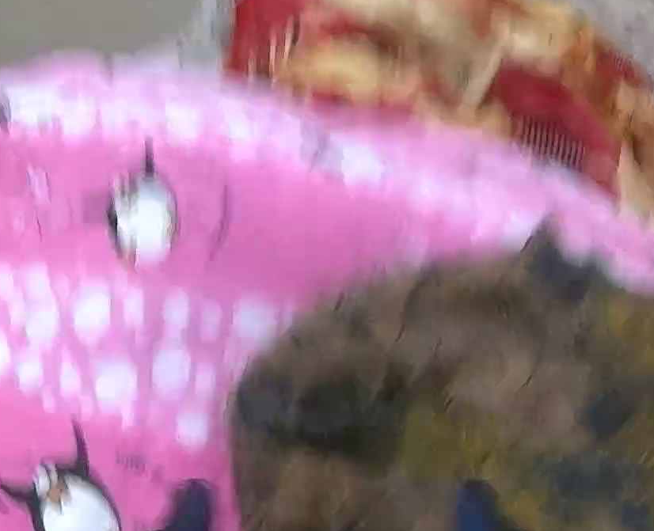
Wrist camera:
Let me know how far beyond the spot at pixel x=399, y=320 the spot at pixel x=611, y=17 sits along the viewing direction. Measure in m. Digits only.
0.522

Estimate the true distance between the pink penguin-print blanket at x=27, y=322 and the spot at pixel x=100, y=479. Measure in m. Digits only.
0.080

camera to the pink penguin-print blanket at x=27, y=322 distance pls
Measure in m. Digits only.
0.183

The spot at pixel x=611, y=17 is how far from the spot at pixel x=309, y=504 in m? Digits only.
0.968

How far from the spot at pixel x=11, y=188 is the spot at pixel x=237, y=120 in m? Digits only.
0.125

